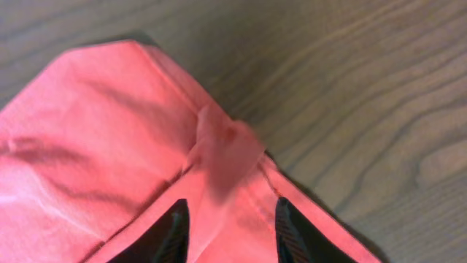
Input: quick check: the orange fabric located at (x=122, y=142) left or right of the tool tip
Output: left
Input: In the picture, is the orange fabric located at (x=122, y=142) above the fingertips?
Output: yes
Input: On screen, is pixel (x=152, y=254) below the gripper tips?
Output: yes
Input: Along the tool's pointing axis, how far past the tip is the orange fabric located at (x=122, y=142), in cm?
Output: 8.0 cm
